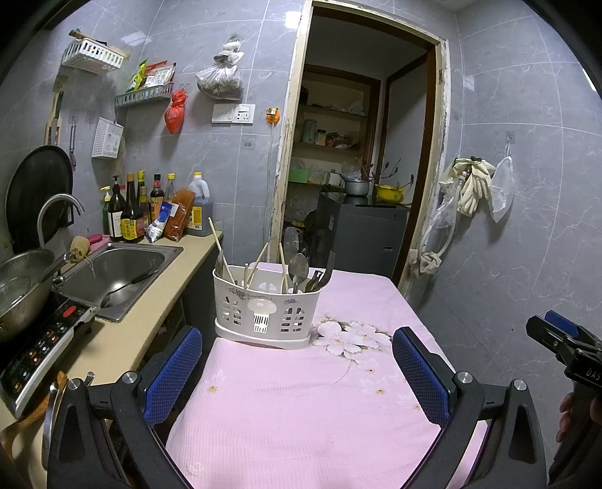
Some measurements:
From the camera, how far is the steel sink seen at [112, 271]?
66.1 centimeters
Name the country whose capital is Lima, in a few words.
Peru
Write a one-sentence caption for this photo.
A narrow kitchen with tiled walls has a counter on one side and a covered table in front of a doorway.
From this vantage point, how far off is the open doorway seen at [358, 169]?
204.2 centimeters
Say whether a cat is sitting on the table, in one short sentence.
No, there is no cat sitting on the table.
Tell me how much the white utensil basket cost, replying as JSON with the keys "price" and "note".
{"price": null, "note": "The photo does not show what the basket cost, so I can't tell."}
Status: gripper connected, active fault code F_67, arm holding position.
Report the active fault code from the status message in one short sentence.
The active fault code is F_67.
